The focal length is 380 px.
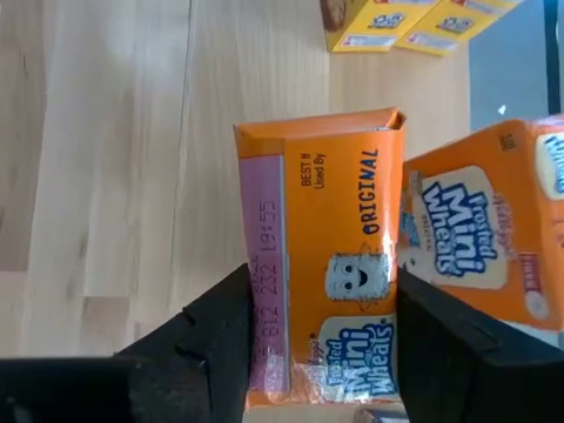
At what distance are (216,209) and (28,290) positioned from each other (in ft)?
0.691

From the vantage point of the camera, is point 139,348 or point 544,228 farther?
point 544,228

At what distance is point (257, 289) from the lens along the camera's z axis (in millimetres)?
87

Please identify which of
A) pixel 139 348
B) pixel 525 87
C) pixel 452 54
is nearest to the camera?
pixel 139 348

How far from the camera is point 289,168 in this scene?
8.1 centimetres

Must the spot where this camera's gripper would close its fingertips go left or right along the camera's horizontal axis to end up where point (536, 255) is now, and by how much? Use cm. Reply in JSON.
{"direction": "right", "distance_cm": 7.5}

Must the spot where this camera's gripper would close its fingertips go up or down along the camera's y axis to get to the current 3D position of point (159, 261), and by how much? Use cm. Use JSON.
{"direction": "down", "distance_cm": 2.6}

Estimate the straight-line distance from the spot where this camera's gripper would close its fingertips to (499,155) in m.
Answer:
0.083

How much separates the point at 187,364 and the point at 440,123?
25.3 cm

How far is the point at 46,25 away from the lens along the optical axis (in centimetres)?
33.8

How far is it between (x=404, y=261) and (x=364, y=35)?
13.6 cm

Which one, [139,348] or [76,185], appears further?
[76,185]

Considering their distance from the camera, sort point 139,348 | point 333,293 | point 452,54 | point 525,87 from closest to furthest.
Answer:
1. point 139,348
2. point 333,293
3. point 452,54
4. point 525,87

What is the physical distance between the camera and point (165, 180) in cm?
35.3

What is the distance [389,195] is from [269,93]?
0.547ft

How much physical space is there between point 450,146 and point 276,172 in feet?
0.353

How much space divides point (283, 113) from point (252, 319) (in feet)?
0.544

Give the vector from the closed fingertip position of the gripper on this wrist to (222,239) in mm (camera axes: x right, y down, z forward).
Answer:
(-44, -3, 106)

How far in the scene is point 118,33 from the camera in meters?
0.354

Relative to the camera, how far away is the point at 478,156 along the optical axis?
5.72 inches

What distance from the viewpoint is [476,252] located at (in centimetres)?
15.3

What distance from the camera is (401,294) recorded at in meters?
0.085

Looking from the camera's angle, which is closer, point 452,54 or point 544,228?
point 544,228

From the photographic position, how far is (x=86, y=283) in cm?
32.7

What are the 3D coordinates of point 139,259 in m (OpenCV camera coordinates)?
(-0.127, 0.042, 0.340)

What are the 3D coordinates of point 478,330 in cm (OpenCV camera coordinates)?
(3.4, 2.1, 6.5)

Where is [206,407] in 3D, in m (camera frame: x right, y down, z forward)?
(-0.012, 0.031, 0.061)
